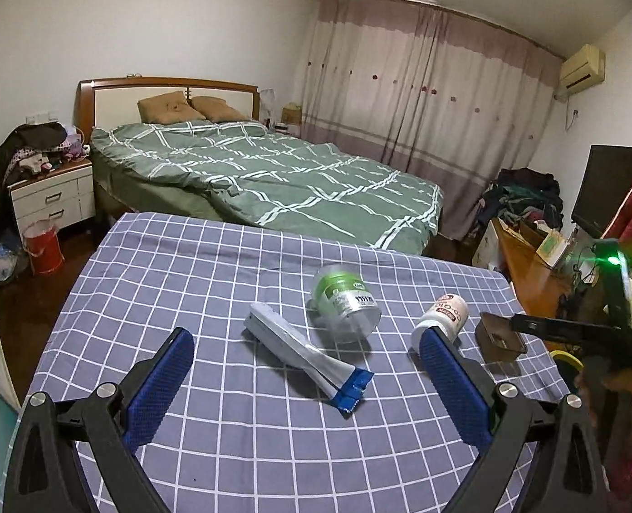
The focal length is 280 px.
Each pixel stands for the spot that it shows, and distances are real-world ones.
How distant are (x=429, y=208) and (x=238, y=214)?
3.369ft

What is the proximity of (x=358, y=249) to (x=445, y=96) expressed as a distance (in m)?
2.858

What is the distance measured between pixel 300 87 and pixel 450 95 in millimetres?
1798

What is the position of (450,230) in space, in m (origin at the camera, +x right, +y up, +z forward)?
(1.454, 0.274, 2.756)

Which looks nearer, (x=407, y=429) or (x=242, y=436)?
(x=242, y=436)

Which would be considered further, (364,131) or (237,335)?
(364,131)

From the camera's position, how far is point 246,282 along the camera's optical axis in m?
0.311

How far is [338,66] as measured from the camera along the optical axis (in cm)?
270.0

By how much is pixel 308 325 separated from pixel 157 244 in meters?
0.211

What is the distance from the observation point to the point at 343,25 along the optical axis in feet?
8.040

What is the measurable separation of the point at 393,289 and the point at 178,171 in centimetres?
104.0

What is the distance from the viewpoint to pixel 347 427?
18.8cm

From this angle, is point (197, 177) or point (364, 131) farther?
point (364, 131)

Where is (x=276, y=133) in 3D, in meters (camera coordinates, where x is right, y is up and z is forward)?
(-0.356, 1.151, 2.413)

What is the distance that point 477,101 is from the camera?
2184 mm

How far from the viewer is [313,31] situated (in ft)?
8.621

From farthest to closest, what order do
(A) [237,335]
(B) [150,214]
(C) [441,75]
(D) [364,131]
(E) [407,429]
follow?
(D) [364,131] → (C) [441,75] → (B) [150,214] → (A) [237,335] → (E) [407,429]

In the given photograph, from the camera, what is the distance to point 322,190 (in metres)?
1.207

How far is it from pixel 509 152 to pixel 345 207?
2.426 metres

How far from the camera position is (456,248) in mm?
2638

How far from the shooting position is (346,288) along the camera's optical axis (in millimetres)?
265

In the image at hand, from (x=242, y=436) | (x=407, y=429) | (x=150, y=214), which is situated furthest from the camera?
(x=150, y=214)

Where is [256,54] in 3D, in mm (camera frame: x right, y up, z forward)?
(-607, 2145, 2335)
